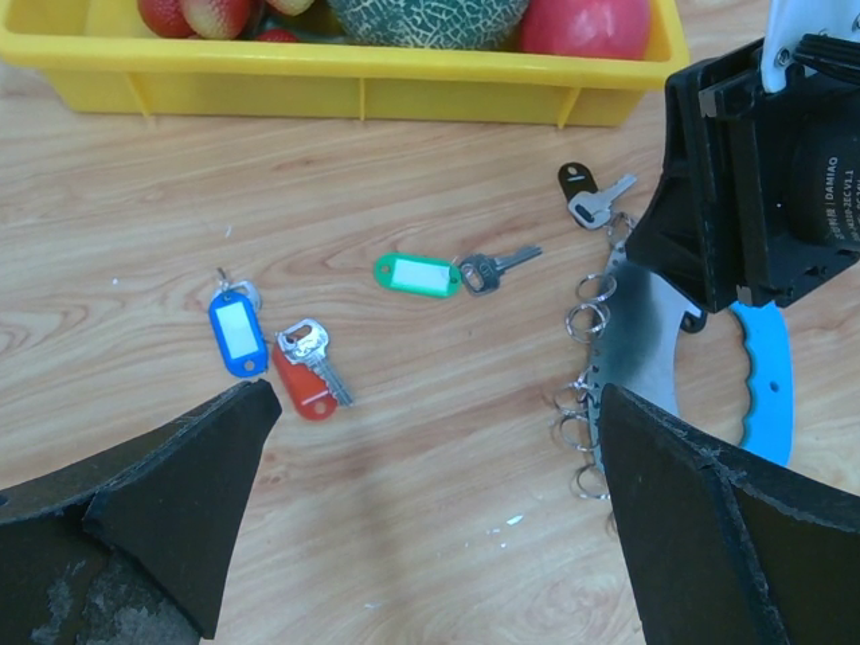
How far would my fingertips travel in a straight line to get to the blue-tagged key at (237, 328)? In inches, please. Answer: It's 7.2 inches.
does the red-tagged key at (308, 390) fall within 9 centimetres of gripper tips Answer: No
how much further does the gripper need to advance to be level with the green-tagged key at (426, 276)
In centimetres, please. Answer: Approximately 14.7 centimetres.
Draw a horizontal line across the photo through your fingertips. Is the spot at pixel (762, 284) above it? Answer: Yes.
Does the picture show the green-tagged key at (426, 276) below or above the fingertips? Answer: In the picture, the green-tagged key at (426, 276) is above the fingertips.
